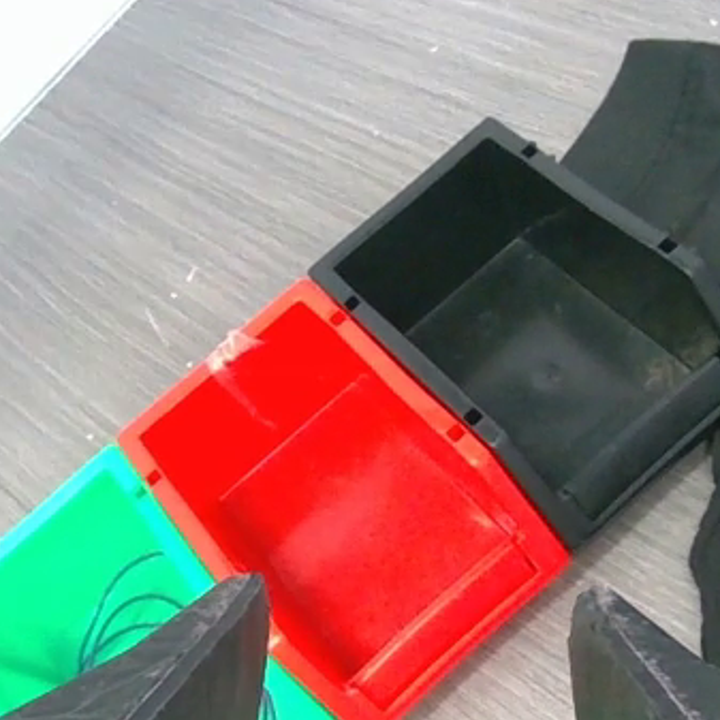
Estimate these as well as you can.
Which way should the black bin near (x=548, y=310) slide to reach the nearer side edge of the photo, left or right? -> right
If the black bin near (x=548, y=310) were knocked straight sideways toward the closer of the photo's left and right edges, which edge would it head for, right or left? -> right
